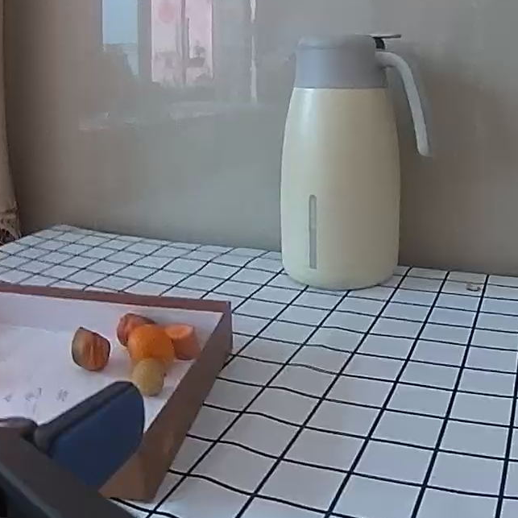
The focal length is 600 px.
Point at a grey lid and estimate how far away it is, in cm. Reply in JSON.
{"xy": [337, 65], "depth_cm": 60.5}
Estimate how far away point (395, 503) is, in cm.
33.3
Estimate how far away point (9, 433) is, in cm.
8.2
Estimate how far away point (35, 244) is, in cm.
80.1
